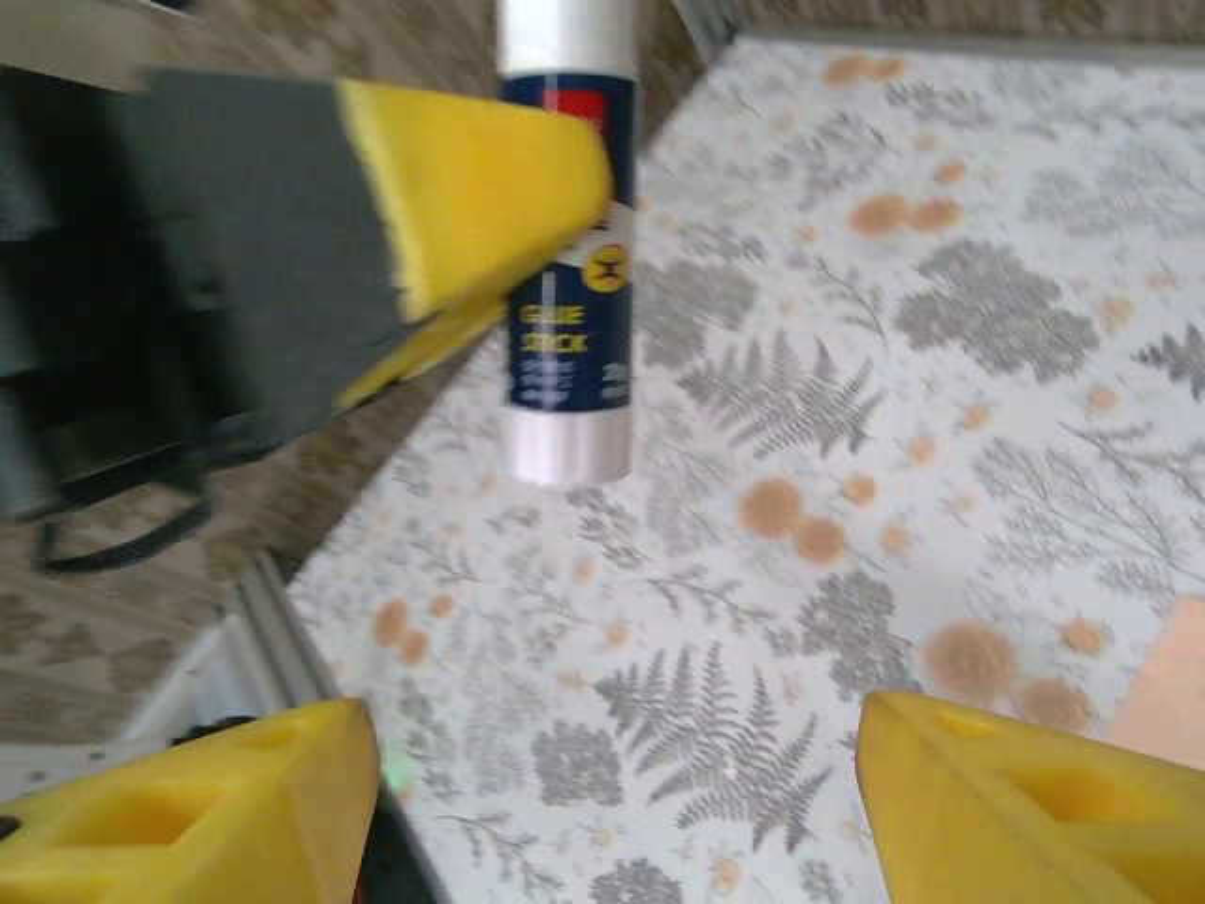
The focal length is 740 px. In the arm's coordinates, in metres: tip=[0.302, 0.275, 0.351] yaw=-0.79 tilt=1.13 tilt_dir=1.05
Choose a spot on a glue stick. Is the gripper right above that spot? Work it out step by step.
Glue stick: pixel (565, 321)
Going straight down, the gripper lands at: (981, 893)
Offset right in the image ≈ -0.003 m
Offset up in the image ≈ 0.068 m
Image right, in the arm's axes = (cos(yaw), sin(yaw)) = (cos(-0.79), sin(-0.79)) = (0.704, -0.710)
Image up, in the arm's axes = (-sin(yaw), cos(yaw)) = (0.710, 0.704)
Move = offset right · image right + offset up · image up = -0.003 · (0.704, -0.710) + 0.068 · (0.710, 0.704) = (0.046, 0.050) m
New position = tip + move = (0.302, 0.275) + (0.046, 0.050) = (0.348, 0.325) m
Length of the move = √(0.046² + 0.050²) = 0.068 m
Lined up (within 0.02 m)? 0.068 ≥ 0.02, so no
